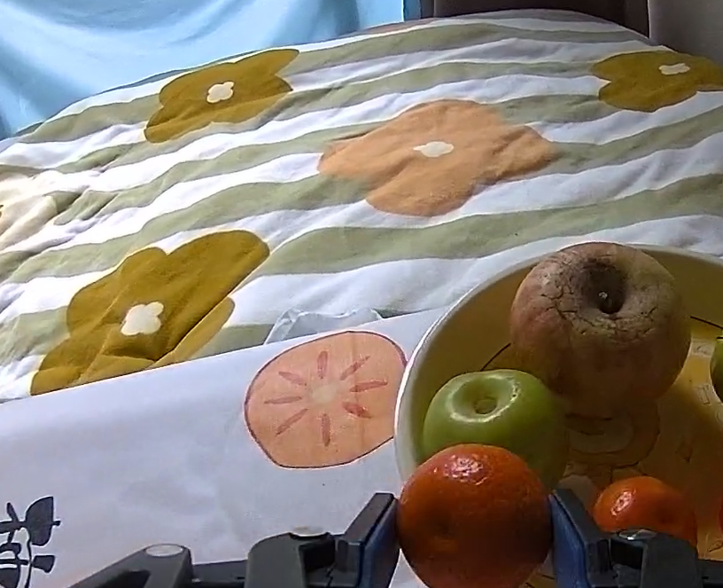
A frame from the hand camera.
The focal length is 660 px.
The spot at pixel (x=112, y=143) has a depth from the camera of 42.5 inches.
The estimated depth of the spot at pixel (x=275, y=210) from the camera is 31.2 inches.
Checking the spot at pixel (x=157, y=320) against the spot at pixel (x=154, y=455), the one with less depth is the spot at pixel (x=154, y=455).
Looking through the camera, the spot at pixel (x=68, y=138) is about 44.3 inches away.
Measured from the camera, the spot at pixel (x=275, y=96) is 41.6 inches away.
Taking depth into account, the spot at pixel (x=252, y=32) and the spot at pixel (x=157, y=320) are 40.0 inches apart.
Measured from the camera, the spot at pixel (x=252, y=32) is 58.1 inches away.
